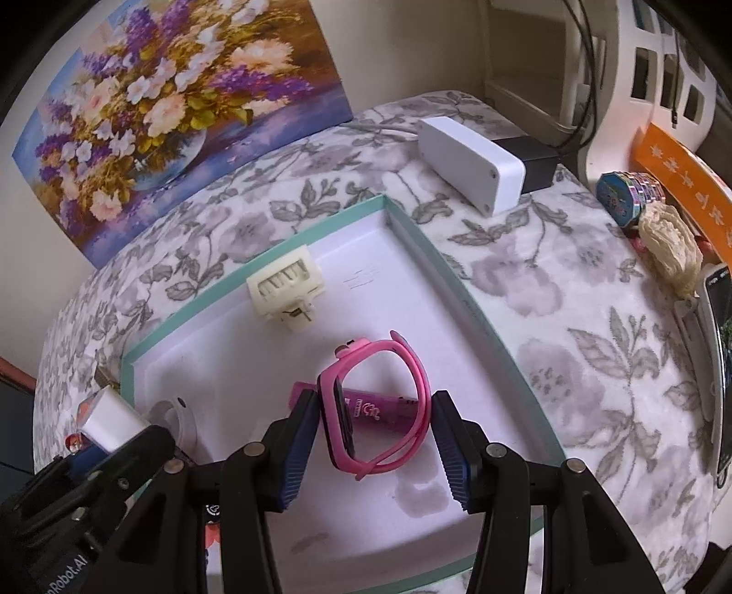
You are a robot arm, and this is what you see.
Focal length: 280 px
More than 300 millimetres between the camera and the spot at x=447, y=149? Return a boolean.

False

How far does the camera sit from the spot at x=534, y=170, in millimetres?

Close to 181 millimetres.

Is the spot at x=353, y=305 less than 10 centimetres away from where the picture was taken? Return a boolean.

False

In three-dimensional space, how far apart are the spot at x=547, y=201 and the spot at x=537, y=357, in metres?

0.146 metres or so.

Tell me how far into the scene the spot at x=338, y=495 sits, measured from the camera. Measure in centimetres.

It's about 13.9 centimetres away.

